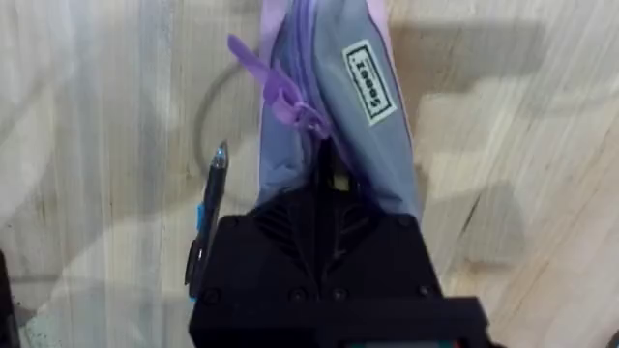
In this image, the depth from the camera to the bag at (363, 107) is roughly 17.9 centimetres.
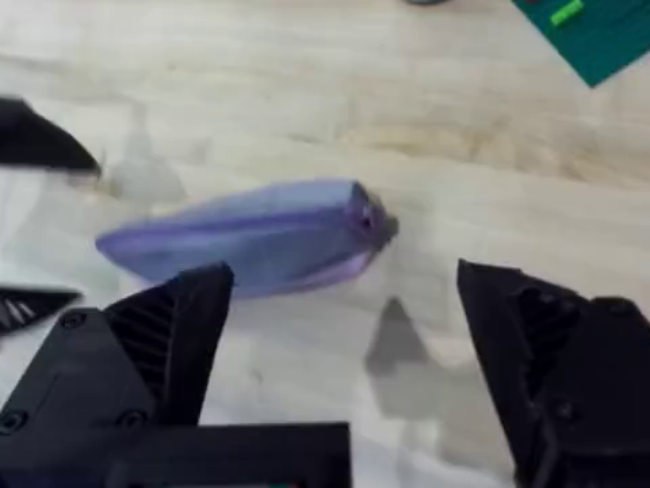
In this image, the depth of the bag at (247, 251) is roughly 36.1 centimetres.
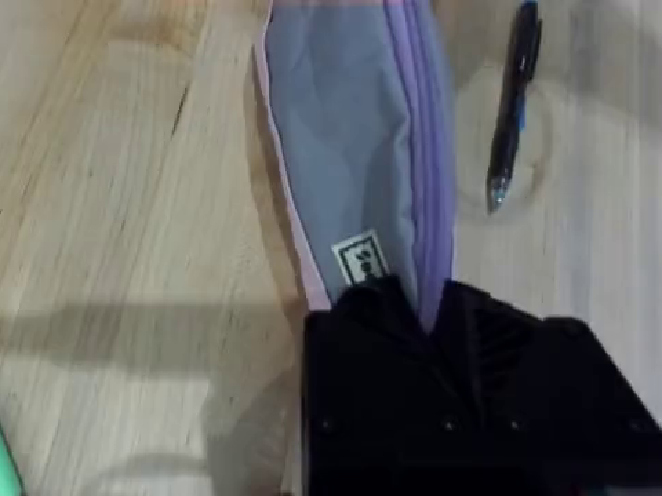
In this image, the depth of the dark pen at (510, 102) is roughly 31.8 centimetres.
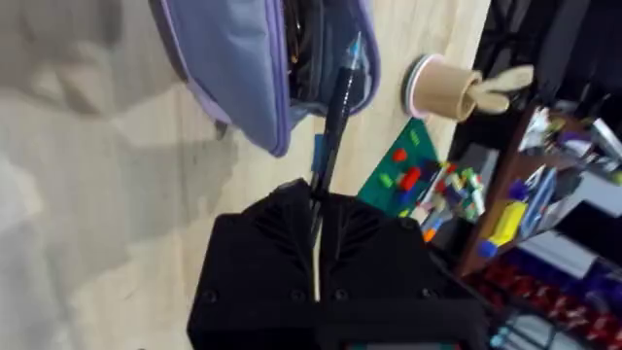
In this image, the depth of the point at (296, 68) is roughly 26.9 centimetres.
